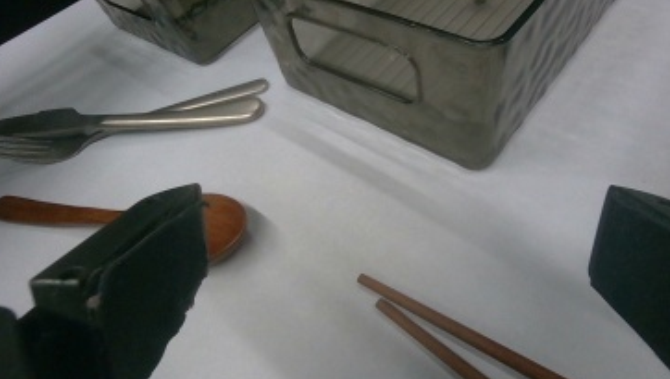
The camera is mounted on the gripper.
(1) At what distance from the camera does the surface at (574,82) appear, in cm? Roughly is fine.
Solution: 21
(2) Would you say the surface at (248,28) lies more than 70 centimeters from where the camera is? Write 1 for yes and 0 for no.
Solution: 0
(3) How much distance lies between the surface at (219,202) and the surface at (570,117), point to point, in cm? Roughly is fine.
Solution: 19
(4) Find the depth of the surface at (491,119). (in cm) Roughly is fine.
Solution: 17
